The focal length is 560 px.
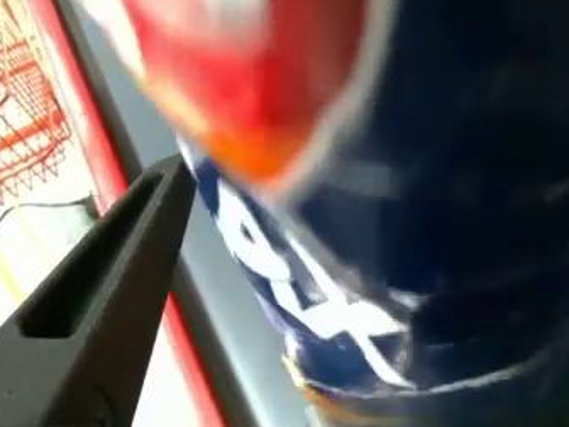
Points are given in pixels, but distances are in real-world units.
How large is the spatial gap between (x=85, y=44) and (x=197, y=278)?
15.8cm

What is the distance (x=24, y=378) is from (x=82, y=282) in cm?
1.9

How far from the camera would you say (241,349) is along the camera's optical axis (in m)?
0.20

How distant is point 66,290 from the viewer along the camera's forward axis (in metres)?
0.09

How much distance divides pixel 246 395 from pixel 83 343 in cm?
12.3

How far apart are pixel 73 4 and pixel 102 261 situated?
27.0cm

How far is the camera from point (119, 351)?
3.55 inches

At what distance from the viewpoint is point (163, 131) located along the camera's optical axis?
258 millimetres

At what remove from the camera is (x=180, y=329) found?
0.678 feet

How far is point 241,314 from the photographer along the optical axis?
8.11 inches

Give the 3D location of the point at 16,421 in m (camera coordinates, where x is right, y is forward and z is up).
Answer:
(-0.030, 0.070, -0.024)

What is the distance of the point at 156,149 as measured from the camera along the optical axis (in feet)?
0.83

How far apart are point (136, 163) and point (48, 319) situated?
0.570ft

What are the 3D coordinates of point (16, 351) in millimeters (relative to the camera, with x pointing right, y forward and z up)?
(-34, 79, -18)

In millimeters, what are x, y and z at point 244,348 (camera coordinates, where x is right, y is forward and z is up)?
(-13, 200, -47)

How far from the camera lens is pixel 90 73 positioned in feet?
0.95

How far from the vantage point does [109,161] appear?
25.5 cm
